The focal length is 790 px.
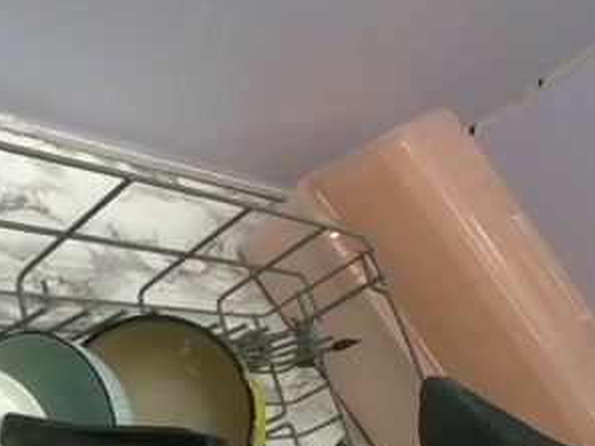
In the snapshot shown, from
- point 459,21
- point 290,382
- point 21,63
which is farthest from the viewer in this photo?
point 459,21

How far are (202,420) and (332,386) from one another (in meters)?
0.35

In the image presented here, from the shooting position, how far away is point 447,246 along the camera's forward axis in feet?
2.34

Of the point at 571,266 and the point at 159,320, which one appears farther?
the point at 571,266

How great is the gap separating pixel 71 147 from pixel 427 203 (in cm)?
32.5

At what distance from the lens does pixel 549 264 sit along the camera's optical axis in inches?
33.02

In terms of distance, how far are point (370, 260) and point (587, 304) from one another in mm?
278

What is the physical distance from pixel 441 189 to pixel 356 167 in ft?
0.26

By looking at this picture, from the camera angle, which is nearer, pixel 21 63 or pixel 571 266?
pixel 21 63

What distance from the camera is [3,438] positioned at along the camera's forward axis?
0.27 metres

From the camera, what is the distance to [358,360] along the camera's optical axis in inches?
30.35

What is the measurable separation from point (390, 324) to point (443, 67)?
1.019ft

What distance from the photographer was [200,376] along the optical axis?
1.545 feet

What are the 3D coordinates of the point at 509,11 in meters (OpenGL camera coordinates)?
(0.213, 0.214, -0.845)

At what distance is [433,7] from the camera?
2.581ft

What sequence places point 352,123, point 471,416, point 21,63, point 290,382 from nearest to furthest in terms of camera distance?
point 471,416 → point 21,63 → point 290,382 → point 352,123

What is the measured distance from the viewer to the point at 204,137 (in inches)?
32.38

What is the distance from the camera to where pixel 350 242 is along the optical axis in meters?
0.74

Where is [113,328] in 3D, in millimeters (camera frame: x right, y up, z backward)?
(-113, -65, -470)

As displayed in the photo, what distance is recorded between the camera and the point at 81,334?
0.59m

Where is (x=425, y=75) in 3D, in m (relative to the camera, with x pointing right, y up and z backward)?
(0.136, 0.158, -0.889)

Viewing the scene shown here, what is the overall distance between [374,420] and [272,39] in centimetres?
38.2
